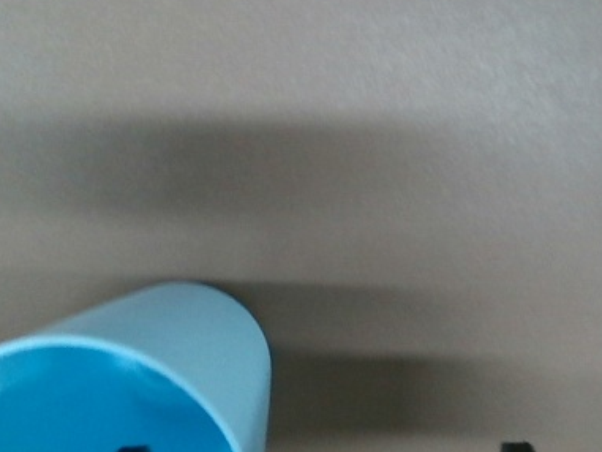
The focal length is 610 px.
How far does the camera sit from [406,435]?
210mm

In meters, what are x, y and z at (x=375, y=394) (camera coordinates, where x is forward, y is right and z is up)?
(0.209, 0.026, -0.058)

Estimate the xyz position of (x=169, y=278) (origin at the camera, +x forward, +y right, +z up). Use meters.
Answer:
(0.210, -0.043, -0.018)

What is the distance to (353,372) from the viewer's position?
20.8cm

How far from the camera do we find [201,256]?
0.21m

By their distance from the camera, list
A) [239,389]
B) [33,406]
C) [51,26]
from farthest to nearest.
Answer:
[51,26] > [33,406] > [239,389]

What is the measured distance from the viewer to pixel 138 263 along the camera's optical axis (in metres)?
0.21

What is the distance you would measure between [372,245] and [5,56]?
131mm

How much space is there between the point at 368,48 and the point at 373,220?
54mm

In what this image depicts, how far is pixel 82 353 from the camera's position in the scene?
20.5cm

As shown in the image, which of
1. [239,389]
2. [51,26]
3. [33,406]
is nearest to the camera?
[239,389]

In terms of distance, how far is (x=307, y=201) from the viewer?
7.88 inches

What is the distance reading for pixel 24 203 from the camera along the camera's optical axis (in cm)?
21.2

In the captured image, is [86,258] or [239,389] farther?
[86,258]

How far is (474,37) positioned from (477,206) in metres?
0.05

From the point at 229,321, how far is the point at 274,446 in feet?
0.18

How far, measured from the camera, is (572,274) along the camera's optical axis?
0.19 metres

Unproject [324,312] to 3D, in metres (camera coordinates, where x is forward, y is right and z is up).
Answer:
(0.206, 0.008, -0.029)

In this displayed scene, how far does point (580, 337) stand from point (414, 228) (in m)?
0.07

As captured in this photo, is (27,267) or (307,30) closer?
(307,30)

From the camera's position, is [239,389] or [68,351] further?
[68,351]

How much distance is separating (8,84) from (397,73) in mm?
124

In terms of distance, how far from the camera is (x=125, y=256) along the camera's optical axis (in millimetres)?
211
